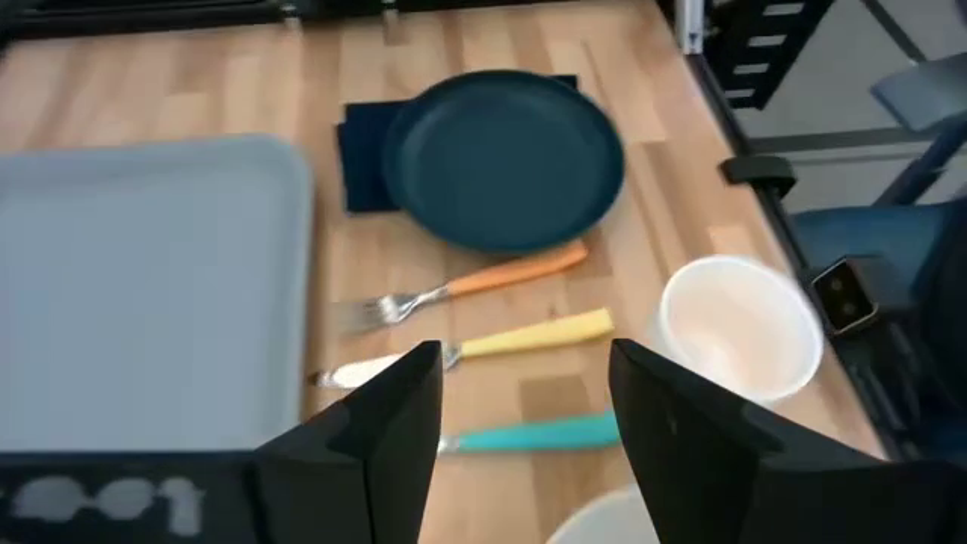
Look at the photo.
[request] Placing a thin print of this photo face down on a lightbox and looking down through the paper, which side would the white cup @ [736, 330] appear on: right or left?
[reply] left
[request] Someone facing the camera is told to glance toward the white cup. With 12 o'clock straight ahead, should they glance nearer 3 o'clock or 9 o'clock?
[reply] 9 o'clock
